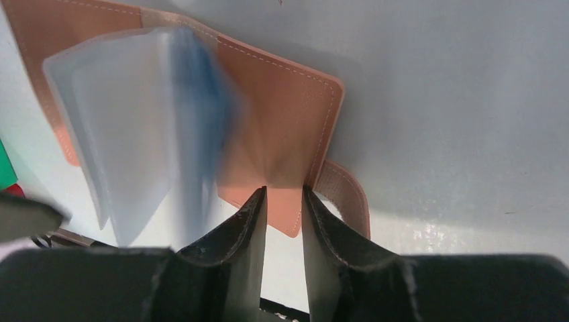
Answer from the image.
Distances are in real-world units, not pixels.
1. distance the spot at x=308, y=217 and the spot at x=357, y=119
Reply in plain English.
About 0.045m apart.
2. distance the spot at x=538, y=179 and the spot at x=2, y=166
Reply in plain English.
About 0.559m apart.
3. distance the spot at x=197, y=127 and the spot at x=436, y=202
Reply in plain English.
About 0.120m apart.
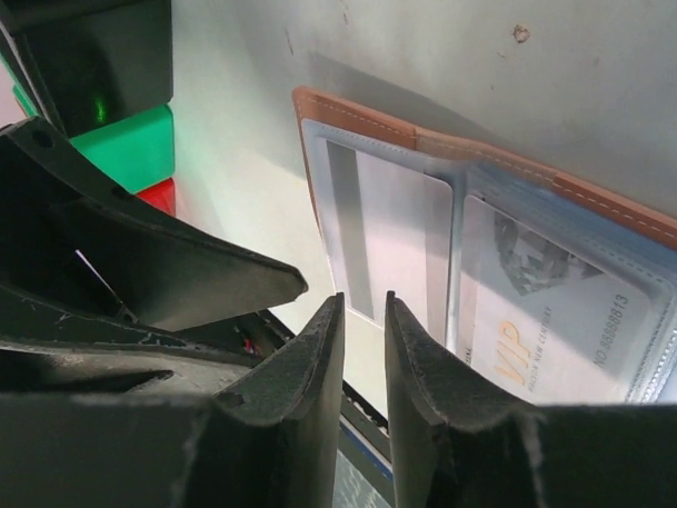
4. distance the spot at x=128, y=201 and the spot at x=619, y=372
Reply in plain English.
About 0.177m apart.
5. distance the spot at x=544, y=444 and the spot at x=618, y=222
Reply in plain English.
About 0.091m apart.
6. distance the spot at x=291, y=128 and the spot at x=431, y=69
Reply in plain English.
About 0.098m apart.
